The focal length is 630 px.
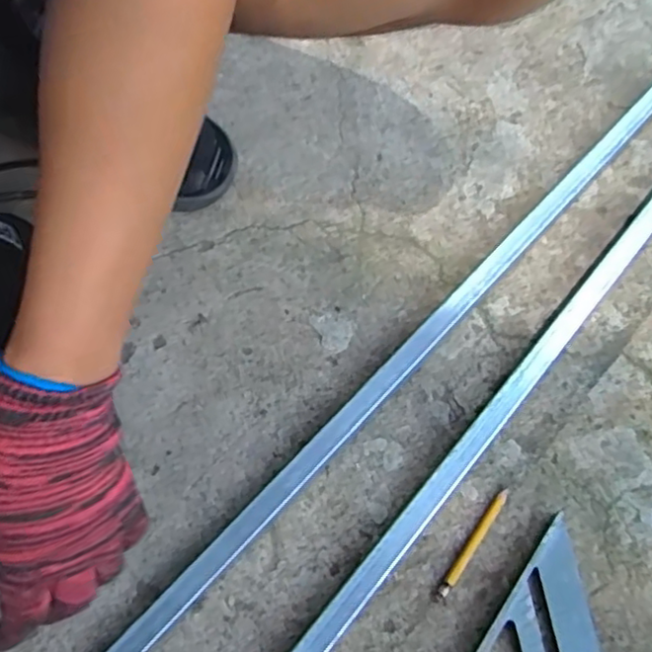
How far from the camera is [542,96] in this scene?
65.2 centimetres

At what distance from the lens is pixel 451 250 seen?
586 mm

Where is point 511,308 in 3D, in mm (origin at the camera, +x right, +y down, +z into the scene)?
(164, -15, 555)

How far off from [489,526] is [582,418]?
4.70 inches

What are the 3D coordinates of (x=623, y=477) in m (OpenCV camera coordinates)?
(0.233, 0.118, 0.485)

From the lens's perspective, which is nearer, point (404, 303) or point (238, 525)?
point (238, 525)

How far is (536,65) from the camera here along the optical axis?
2.208ft

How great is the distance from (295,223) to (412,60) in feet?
0.789

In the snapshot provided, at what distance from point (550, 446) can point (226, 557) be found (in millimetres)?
266

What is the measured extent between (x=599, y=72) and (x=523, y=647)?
1.838ft

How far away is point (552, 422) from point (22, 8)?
52.2 cm

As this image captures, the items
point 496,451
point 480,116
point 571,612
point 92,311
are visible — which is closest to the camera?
point 92,311

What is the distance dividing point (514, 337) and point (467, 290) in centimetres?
5.8

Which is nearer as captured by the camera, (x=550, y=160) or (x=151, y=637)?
(x=151, y=637)

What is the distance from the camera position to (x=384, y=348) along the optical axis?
0.548 metres

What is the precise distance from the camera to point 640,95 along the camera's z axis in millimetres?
629

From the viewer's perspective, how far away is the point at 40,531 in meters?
0.339

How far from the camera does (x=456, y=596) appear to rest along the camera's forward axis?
1.497 feet

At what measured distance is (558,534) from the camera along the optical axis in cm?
45.7

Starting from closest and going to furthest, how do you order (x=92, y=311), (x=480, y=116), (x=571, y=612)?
(x=92, y=311), (x=571, y=612), (x=480, y=116)

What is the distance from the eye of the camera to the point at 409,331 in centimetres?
55.2

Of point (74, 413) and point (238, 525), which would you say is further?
point (238, 525)

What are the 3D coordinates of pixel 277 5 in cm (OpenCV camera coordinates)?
(-2.7, -18.1, 36.2)
